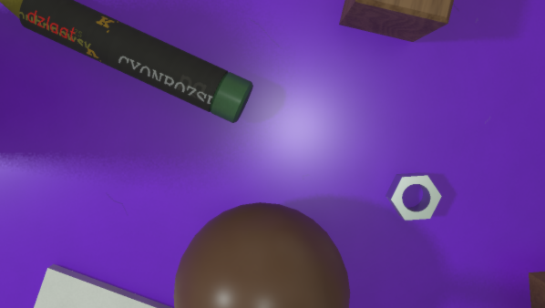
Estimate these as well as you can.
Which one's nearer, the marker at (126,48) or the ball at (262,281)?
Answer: the ball
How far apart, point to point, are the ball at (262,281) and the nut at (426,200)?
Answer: 3.1 inches
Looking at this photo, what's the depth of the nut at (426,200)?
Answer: 6.7 inches
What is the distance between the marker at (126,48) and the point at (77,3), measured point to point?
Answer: 1.0 inches
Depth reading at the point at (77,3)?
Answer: 6.2 inches
